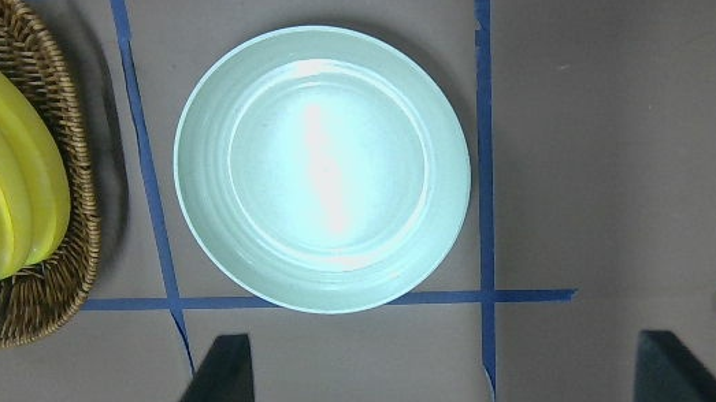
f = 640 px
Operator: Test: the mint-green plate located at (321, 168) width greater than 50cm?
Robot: nope
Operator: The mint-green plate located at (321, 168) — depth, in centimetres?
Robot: 43.7
